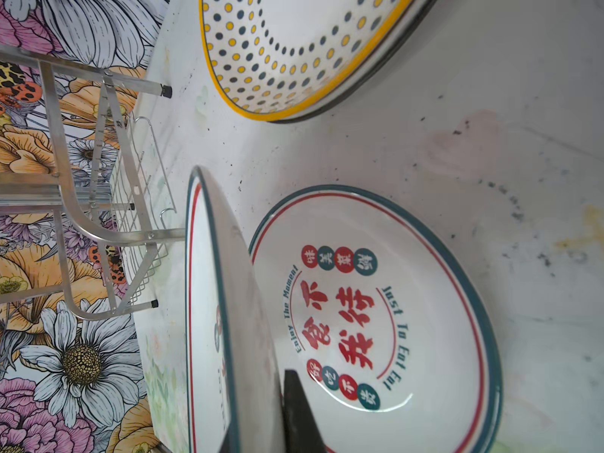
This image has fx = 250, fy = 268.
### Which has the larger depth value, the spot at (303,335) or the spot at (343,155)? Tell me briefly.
Farther: the spot at (303,335)

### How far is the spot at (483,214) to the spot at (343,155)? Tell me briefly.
That's roughly 3.6 inches.

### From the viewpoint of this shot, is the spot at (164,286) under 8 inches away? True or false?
False.

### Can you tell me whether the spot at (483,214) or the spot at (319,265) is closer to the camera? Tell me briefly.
The spot at (483,214), it seems.

